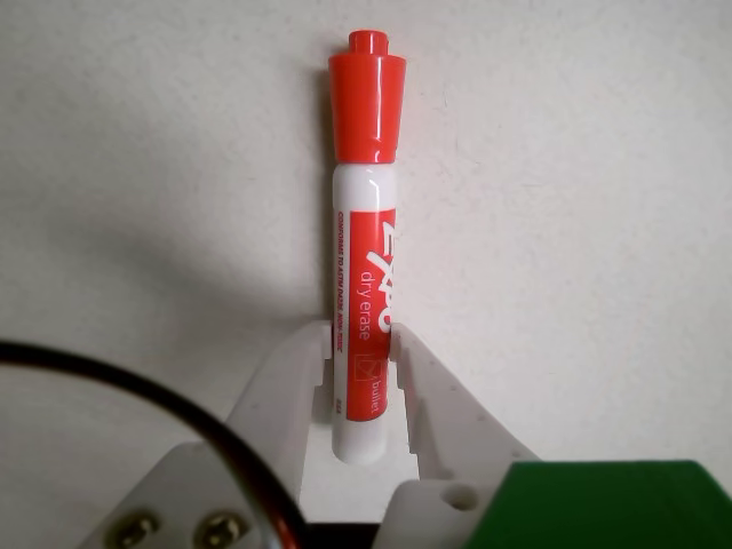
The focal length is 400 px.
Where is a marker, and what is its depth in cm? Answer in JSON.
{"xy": [367, 77], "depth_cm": 10.5}
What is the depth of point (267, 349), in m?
0.144
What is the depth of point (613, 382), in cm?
15.3
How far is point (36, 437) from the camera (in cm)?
15.7
